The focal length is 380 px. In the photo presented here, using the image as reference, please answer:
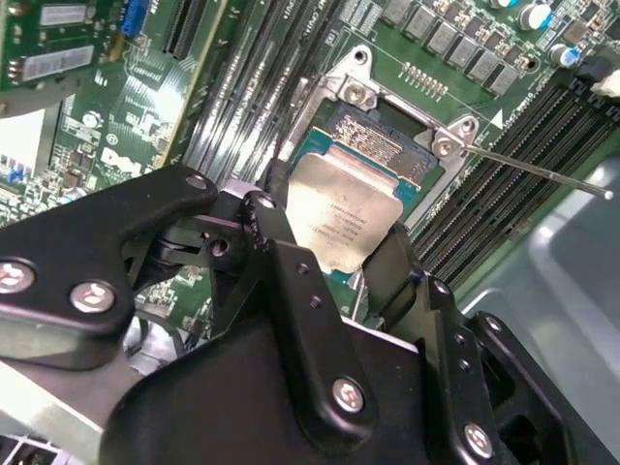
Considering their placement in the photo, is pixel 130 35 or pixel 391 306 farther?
pixel 130 35

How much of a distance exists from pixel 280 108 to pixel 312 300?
11.4cm

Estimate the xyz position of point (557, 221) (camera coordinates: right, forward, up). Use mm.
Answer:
(123, 187, 5)

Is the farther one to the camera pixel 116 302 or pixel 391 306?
pixel 391 306

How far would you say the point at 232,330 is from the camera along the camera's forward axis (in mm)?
74

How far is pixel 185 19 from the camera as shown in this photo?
0.479 feet

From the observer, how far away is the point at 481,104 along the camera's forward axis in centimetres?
16.4

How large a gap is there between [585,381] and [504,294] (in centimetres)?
6.0

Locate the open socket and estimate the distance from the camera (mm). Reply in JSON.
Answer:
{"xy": [401, 146], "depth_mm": 172}

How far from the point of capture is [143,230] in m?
0.08

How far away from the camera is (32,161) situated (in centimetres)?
18.0

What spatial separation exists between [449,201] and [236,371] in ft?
0.50

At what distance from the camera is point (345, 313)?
0.23 metres

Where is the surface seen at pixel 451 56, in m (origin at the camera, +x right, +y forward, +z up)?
(0.056, 0.150, 0.068)

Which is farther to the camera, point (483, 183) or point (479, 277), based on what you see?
point (479, 277)

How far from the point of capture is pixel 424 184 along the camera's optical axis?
184mm

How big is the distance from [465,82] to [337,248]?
0.09 m

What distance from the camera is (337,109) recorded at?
166mm

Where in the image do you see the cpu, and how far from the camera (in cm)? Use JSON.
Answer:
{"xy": [339, 218], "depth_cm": 14.3}
